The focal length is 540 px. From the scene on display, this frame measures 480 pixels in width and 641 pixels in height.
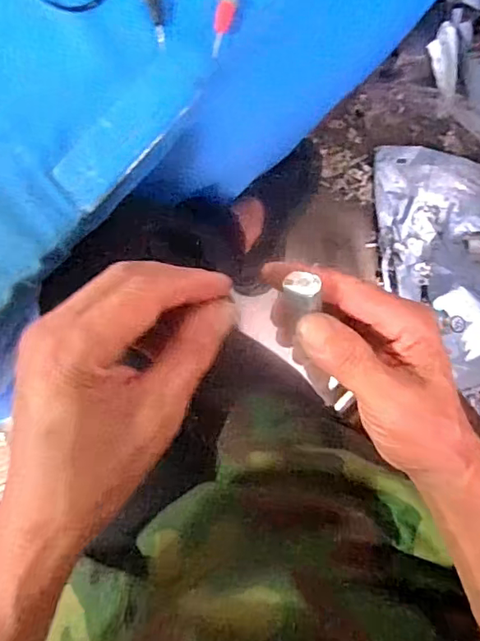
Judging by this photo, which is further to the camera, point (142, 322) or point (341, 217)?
point (341, 217)

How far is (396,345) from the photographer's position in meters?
0.29

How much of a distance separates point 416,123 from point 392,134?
0.150ft

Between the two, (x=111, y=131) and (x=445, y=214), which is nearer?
(x=111, y=131)

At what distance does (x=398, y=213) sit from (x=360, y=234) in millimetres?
77

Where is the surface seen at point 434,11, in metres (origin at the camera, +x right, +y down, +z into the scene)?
(0.329, -0.521, 0.849)

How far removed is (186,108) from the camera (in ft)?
1.19

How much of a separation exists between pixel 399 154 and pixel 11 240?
75.7 cm

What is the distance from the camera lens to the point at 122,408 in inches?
9.37

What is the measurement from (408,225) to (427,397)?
729 mm

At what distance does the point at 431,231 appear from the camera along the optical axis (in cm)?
93.9

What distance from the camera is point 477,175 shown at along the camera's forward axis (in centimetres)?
92.4

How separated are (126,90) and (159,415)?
9.33 inches

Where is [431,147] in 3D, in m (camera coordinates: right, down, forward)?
(0.351, -0.318, 0.949)

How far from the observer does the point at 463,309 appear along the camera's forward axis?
0.87 m

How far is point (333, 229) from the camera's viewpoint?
98.4 centimetres

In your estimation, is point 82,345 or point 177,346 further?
point 177,346

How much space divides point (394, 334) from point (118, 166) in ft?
0.70

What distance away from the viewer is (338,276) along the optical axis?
297 mm

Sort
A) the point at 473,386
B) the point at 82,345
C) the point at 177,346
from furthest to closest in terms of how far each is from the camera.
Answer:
the point at 473,386 > the point at 177,346 > the point at 82,345

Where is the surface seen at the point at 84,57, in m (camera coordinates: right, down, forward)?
(-0.112, -0.190, 0.372)

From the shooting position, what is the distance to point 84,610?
0.37m

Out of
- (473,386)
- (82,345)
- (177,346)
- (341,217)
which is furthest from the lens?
(341,217)
